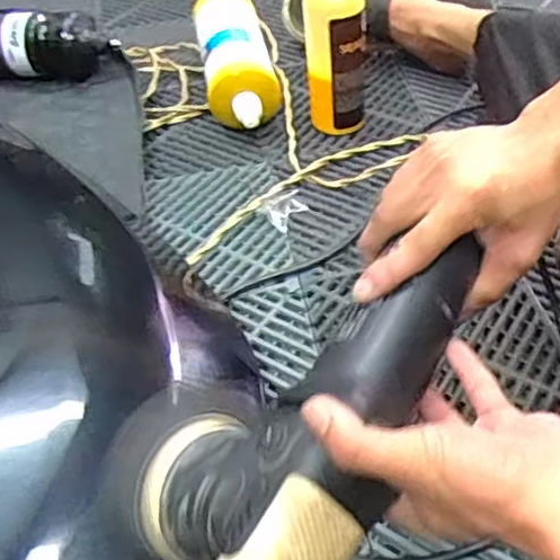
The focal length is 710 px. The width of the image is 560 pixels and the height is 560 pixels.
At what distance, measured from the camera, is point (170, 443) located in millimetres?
419

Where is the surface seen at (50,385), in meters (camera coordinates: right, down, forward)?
(-0.212, 0.097, 0.681)

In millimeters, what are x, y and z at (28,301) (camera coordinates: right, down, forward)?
(-242, 20, 709)

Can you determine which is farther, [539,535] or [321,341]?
[321,341]

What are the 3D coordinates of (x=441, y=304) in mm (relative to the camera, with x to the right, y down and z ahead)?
(94, 14, 406)

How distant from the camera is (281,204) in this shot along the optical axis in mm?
718

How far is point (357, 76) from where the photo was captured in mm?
762

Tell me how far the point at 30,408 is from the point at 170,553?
0.309 meters

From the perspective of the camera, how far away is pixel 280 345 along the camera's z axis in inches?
24.41

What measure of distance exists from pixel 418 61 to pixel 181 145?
1.056 feet

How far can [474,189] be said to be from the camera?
15.46 inches

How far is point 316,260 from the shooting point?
2.229 ft

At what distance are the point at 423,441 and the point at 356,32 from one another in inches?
20.81

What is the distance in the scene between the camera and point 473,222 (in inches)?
15.65

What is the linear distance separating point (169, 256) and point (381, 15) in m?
0.425

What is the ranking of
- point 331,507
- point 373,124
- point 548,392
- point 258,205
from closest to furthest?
point 331,507
point 548,392
point 258,205
point 373,124

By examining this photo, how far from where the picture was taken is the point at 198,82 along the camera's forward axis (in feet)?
2.989

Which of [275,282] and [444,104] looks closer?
[275,282]

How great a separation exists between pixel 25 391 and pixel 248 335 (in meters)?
0.209

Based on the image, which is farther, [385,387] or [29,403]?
[29,403]

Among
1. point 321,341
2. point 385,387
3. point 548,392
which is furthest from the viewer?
point 321,341

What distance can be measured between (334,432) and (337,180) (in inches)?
18.07

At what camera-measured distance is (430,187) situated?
416 mm
